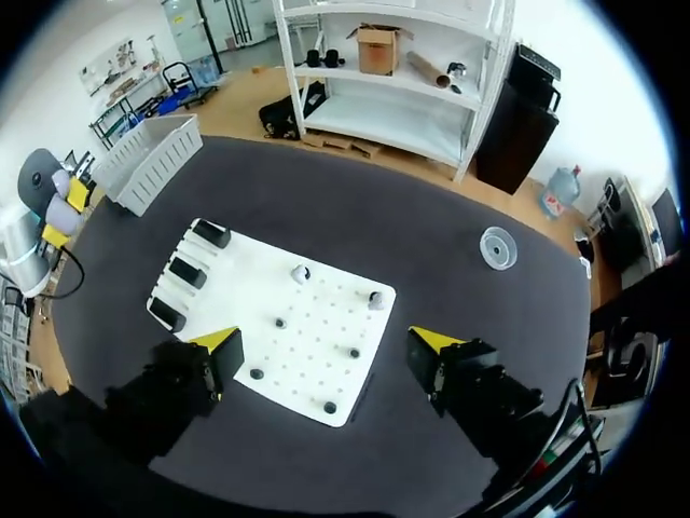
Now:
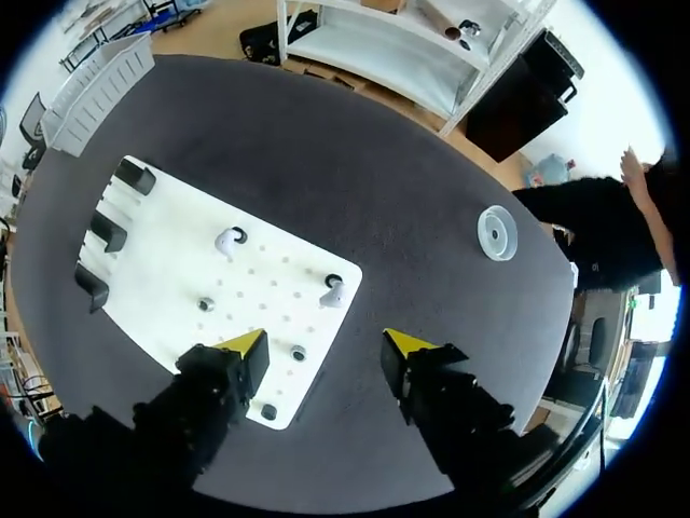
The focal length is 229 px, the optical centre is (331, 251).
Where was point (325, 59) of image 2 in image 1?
[340, 130]
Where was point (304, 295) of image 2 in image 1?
[355, 310]
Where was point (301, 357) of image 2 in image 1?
[357, 356]
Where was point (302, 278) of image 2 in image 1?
[353, 299]
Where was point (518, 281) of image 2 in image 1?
[527, 283]
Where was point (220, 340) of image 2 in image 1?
[291, 351]
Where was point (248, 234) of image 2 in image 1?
[311, 272]
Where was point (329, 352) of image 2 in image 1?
[376, 355]
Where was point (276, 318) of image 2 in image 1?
[336, 329]
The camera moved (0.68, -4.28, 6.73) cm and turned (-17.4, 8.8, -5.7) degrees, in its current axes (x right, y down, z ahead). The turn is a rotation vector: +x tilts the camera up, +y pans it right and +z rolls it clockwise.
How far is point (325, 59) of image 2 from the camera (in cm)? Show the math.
In image 1: (340, 130)
Lens distortion: too large to triangulate
Depth ≈ 98.8 cm
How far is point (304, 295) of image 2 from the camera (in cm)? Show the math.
In image 1: (355, 310)
Lens distortion: small
With the camera's turn undone = (355, 310) rotated by (17.4, -8.8, 5.7) degrees = (317, 239)
Disparity in y = 239 - 295 = -56 px
Pixels from centre = 239 - 251 = -12 px
Depth = (focal length × move down - pixels from centre × move ahead) / disparity = (229 × (-4.28) - (-12) × 6.73) / (-56) = (-980.12 - (-80.76)) / (-56) = -899.36 / (-56) = 16.1 cm
